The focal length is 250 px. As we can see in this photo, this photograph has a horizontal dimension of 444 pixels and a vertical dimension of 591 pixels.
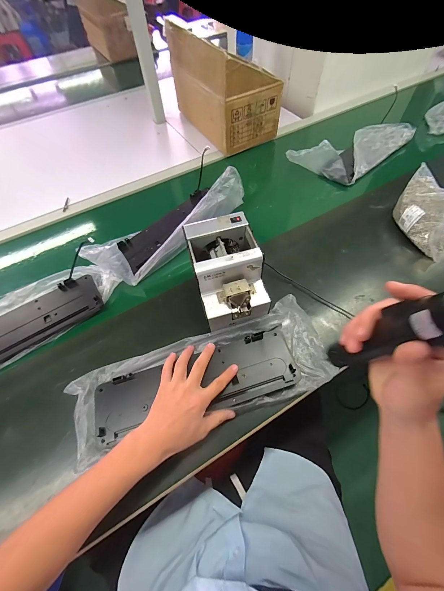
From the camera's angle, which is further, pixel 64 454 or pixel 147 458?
pixel 64 454

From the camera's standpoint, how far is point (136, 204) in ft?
3.873

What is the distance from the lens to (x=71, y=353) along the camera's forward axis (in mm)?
510

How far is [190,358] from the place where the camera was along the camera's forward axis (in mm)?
478

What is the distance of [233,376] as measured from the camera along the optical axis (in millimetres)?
455

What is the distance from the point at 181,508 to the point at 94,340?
363 millimetres

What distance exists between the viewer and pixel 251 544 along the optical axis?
37.8 cm

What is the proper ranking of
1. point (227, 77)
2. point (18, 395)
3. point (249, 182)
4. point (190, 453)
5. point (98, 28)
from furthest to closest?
point (98, 28)
point (249, 182)
point (227, 77)
point (18, 395)
point (190, 453)

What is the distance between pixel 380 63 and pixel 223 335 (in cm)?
127.2

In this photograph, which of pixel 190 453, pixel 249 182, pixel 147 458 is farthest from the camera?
pixel 249 182

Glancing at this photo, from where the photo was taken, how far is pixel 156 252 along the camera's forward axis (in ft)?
1.955

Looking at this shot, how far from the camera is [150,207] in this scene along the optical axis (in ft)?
4.025

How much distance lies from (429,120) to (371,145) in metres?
0.287

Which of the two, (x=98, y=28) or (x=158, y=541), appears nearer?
(x=158, y=541)

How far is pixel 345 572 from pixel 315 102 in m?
1.260

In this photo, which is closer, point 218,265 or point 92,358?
point 218,265

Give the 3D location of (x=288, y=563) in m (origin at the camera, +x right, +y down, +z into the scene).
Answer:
(0.093, 0.374, 0.353)

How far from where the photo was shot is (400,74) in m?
1.050

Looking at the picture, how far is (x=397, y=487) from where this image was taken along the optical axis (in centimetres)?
29.1

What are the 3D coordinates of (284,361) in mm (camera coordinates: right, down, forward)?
(115, 123, 470)

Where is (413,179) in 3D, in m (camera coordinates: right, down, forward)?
(0.476, -0.289, 0.632)

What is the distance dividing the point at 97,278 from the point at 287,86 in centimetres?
103.2

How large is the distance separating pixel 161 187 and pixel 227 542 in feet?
4.118
